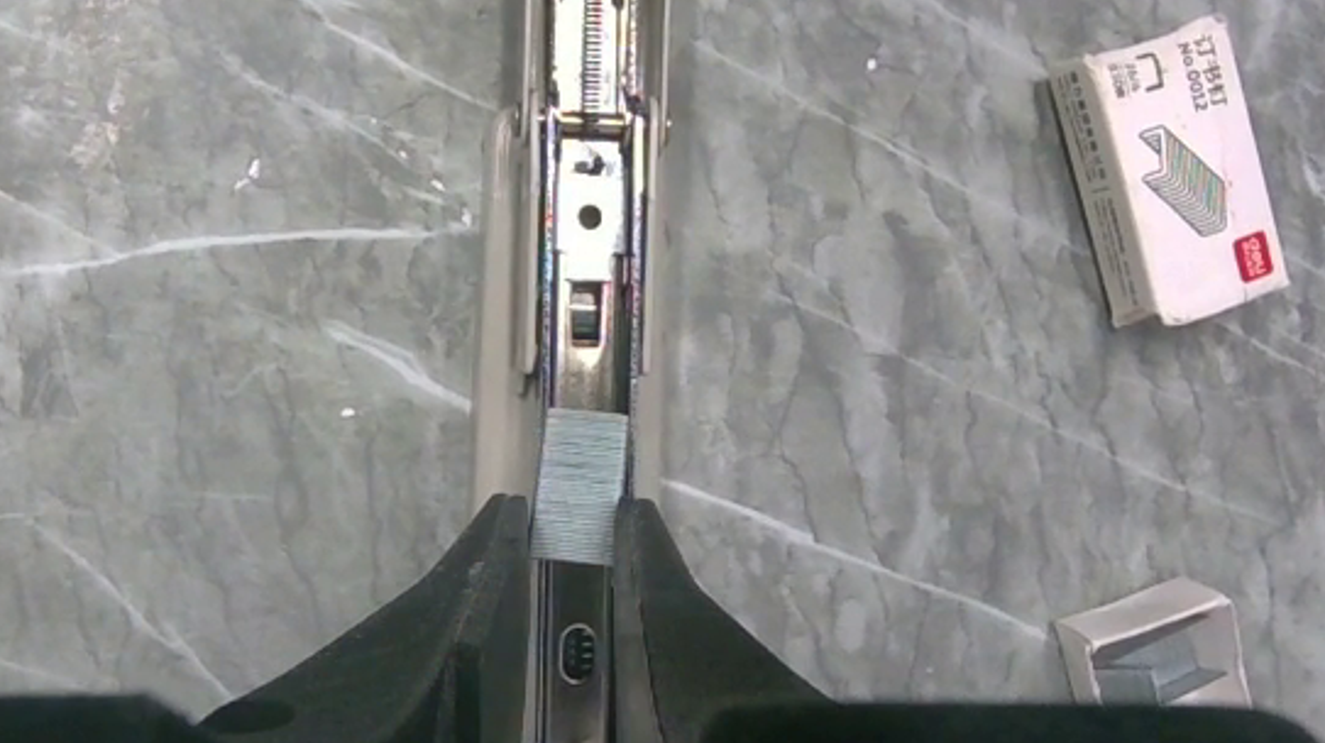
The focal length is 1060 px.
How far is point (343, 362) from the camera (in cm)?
19.3
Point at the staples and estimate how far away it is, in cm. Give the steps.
Position in the image: (580, 487)
Edges: (572, 564), (589, 411)
Span in the image = √((589 - 572)² + (564 - 411)²) = 154 px
True span ≈ 2.2 cm
Depth = focal length × true span / span in the image = 1060 × 2.2 / 154 = 15.1 cm
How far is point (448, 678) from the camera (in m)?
0.08
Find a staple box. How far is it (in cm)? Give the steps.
Position in the image: (1169, 167)
Edges: (1136, 47), (1206, 317)
Span in the image = √((1206 - 1136)² + (317 - 47)²) = 279 px
True span ≈ 5.2 cm
Depth = focal length × true span / span in the image = 1060 × 5.2 / 279 = 19.8 cm
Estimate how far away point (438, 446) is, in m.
0.20
